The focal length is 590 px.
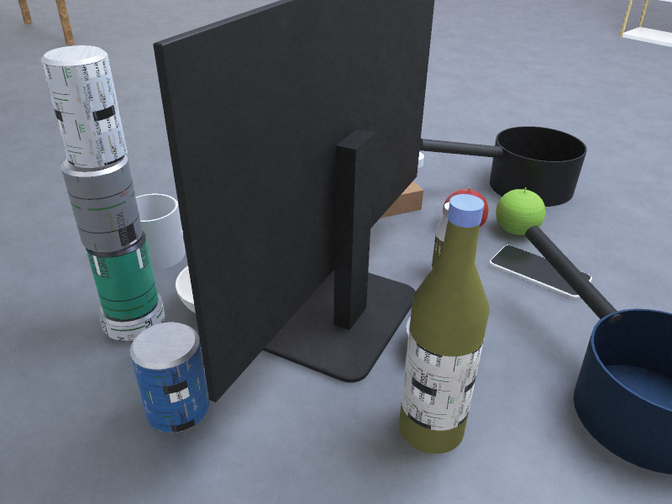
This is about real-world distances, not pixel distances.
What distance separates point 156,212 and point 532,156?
30.47 inches

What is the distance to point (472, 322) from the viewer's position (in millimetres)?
555

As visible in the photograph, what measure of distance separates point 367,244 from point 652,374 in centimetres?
40.4

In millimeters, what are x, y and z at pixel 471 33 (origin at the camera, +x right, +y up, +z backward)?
(513, 827, -2216)

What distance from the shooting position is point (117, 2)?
2.574 m

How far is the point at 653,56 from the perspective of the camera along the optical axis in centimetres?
198.5

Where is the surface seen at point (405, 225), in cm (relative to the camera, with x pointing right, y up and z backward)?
(12.5, 4.8, -106.1)

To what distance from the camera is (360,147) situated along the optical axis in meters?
0.670

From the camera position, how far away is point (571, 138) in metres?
1.172

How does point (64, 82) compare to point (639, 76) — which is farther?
point (639, 76)

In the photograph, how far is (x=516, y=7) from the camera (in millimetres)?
2609

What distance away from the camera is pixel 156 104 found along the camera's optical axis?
155.0cm

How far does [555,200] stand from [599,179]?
174 millimetres

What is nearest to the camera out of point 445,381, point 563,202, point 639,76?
point 445,381

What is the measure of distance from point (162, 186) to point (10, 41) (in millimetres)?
1314

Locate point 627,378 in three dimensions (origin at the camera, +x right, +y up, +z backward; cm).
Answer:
(37.4, -16.2, -75.1)

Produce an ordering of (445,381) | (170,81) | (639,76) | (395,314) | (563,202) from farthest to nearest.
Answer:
(639,76) > (563,202) > (395,314) > (445,381) > (170,81)

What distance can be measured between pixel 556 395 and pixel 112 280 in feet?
1.886

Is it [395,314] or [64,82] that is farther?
[395,314]

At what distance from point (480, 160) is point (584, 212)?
0.270 metres

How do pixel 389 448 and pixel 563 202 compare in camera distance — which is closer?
pixel 389 448

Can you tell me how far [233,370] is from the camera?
597 mm

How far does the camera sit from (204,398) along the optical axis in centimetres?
68.2
